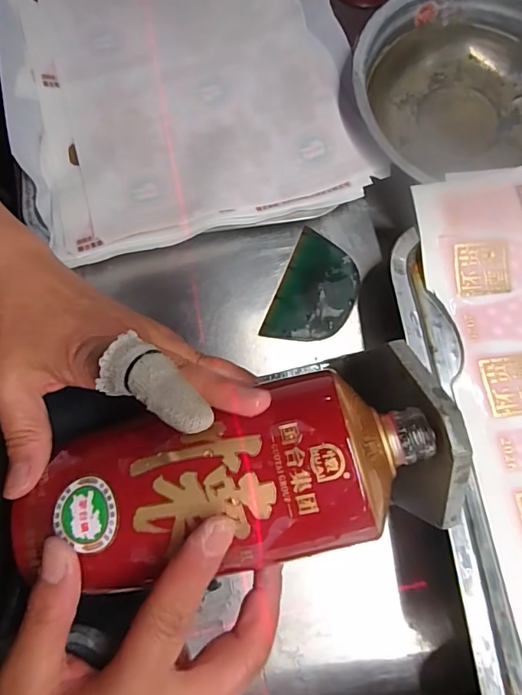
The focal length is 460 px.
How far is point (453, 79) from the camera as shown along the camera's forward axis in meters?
0.387

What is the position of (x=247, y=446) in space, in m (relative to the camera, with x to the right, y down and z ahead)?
(-0.007, 0.042, 0.213)

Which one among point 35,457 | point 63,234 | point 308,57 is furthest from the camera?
point 308,57

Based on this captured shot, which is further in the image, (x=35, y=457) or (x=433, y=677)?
(x=433, y=677)

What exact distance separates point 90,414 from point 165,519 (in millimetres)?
103

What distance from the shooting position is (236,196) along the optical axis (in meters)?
0.338

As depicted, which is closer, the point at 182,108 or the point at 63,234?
the point at 63,234

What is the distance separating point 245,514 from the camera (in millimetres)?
210

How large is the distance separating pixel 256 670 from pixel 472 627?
126 millimetres

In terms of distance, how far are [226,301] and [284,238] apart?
7.1cm

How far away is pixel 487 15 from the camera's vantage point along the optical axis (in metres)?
0.367

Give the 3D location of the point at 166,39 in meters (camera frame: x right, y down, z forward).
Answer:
(-0.086, -0.280, 0.376)

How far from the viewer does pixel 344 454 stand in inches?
8.11

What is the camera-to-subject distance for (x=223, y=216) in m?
0.332

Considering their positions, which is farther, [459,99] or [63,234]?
[459,99]

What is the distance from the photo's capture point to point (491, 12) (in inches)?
14.34

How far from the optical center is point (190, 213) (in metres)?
0.332

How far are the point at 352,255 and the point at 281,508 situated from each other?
224 millimetres

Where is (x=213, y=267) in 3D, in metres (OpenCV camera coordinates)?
(-0.039, -0.065, 0.359)

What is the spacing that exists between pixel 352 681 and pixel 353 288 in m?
0.258

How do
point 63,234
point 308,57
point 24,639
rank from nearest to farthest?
point 24,639 → point 63,234 → point 308,57

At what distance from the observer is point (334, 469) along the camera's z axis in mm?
205

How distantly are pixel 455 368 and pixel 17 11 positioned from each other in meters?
0.448
